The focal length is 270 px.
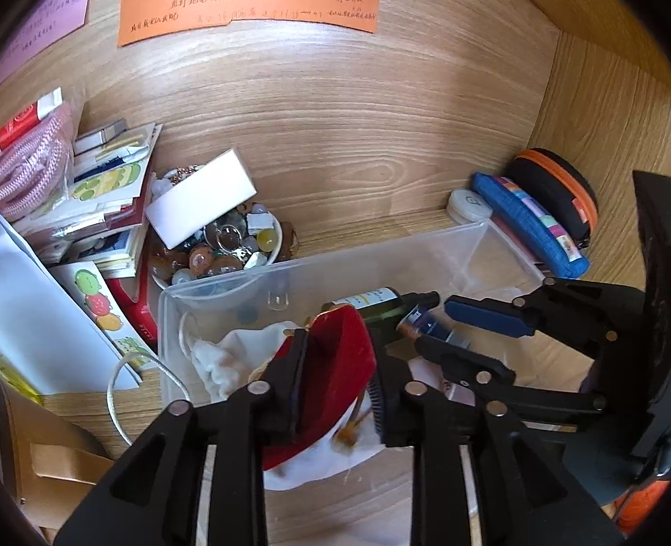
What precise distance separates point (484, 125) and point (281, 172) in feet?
0.886

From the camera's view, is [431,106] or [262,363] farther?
[431,106]

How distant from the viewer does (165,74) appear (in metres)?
0.128

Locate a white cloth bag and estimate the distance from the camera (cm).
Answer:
(234, 359), 12.9 cm

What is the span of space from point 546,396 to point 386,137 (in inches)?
10.22

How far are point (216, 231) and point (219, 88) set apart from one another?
11.4 centimetres

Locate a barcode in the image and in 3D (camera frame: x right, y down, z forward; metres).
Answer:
(426, 324), at (0.061, 0.034, 0.170)

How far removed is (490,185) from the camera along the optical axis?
1.015ft

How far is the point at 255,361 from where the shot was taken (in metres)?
0.135

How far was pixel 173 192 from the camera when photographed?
0.138 metres

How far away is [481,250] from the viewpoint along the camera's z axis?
0.726 ft

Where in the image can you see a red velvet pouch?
[339,359]

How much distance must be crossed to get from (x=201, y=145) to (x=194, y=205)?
7.5 cm

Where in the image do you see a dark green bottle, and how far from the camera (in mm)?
[378,304], 177 mm

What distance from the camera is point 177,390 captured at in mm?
99

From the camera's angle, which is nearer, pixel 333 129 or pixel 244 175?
pixel 244 175

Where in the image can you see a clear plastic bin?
(383, 249)

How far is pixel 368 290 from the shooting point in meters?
0.202

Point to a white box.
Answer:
[199,201]

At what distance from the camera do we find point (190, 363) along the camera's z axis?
122 millimetres

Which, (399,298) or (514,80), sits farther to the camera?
(514,80)

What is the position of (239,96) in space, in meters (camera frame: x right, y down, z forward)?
(-0.076, -0.138, 0.169)

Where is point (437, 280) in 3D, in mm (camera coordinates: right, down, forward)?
(95, 7, 238)
